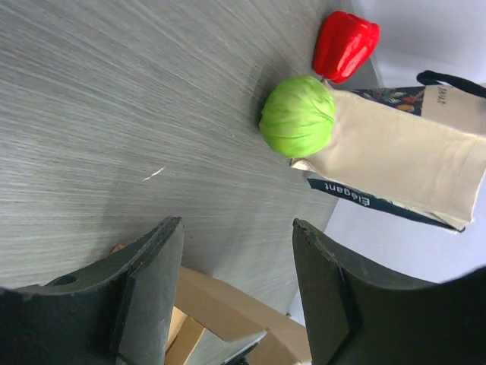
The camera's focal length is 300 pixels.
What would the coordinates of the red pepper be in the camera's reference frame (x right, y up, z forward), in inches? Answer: (5.3, 7.5, 15.1)
